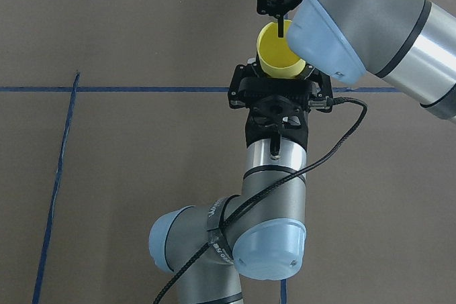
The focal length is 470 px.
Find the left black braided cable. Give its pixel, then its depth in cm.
(158, 291), 76.4 cm
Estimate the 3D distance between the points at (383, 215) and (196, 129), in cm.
37.2
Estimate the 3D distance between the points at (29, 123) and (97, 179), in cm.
17.7
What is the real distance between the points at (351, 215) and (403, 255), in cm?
10.9
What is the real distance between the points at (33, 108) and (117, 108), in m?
0.16
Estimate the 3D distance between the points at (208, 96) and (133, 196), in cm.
22.7
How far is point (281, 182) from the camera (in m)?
0.52
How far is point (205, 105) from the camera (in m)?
0.89
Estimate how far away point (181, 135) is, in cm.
86.3
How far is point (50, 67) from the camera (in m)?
0.91
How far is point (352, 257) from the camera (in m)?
0.79
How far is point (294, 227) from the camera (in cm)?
50.3
